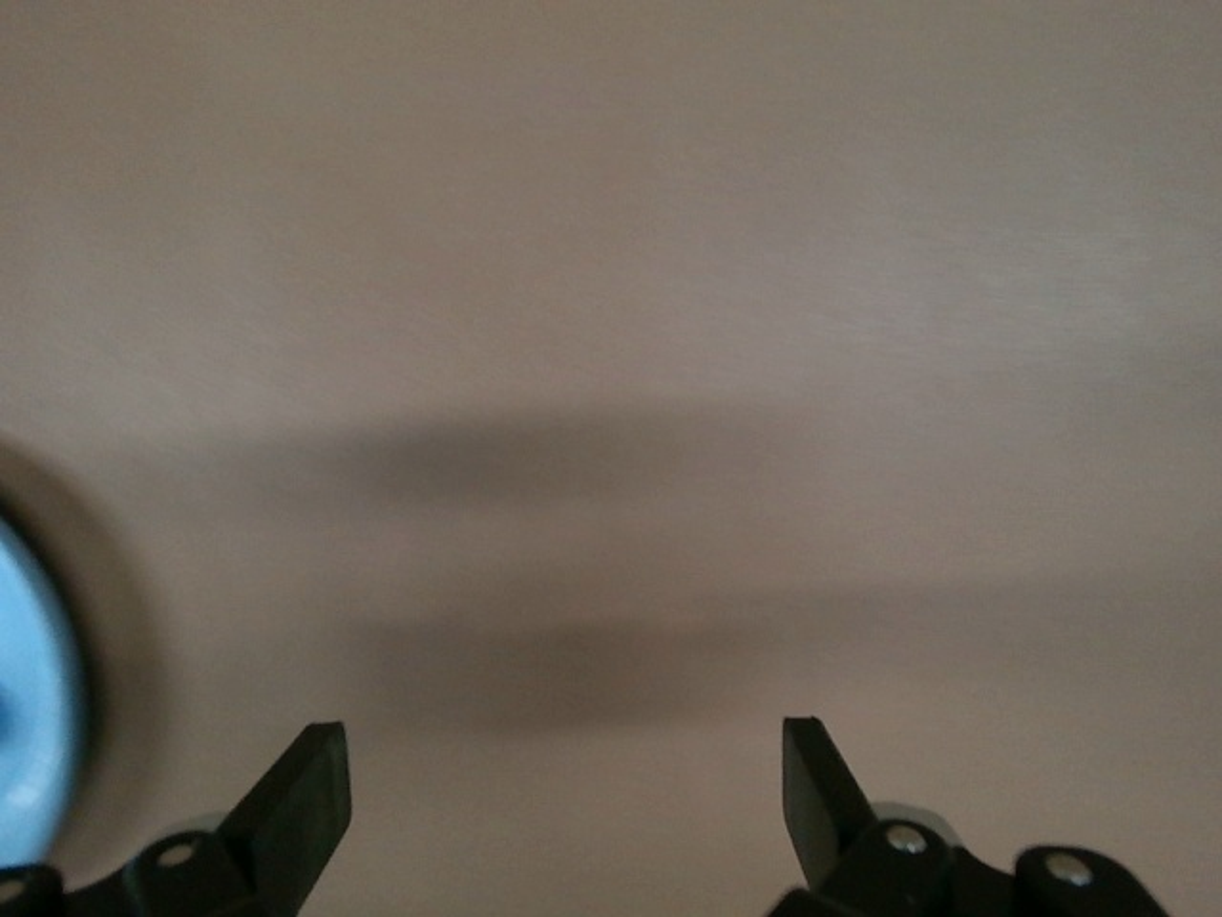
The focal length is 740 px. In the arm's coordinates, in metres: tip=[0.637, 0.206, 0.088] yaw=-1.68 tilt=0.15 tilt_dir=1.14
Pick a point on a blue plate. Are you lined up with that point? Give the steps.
Blue plate: at (44, 711)
Going straight down, the gripper lands at: (618, 618)
Offset right in the picture ≈ -0.216 m
Offset up in the picture ≈ -0.039 m
Picture right, in the arm's axes = (cos(yaw), sin(yaw)) = (cos(-1.68), sin(-1.68)) = (-0.109, -0.994)
Picture up, in the arm's axes = (-sin(yaw), cos(yaw)) = (0.994, -0.109)
Move = offset right × picture right + offset up × picture up = -0.216 × (-0.109, -0.994) + (-0.039) × (0.994, -0.109) = (-0.015, 0.219) m
Goal = tip + move = (0.637, 0.206) + (-0.015, 0.219) = (0.622, 0.425) m
Distance to move = √((-0.015)² + 0.219²) = 0.220 m
Lined up (within 0.02 m)? 0.220 ≥ 0.02, so no
